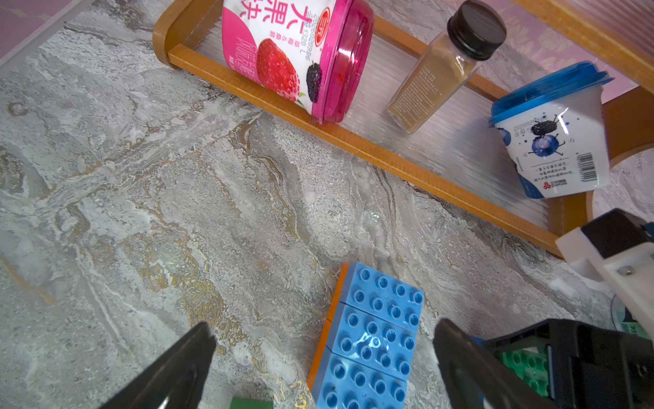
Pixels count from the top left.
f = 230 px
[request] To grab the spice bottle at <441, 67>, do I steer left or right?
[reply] right
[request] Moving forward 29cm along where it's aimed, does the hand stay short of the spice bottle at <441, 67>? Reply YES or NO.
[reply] NO.
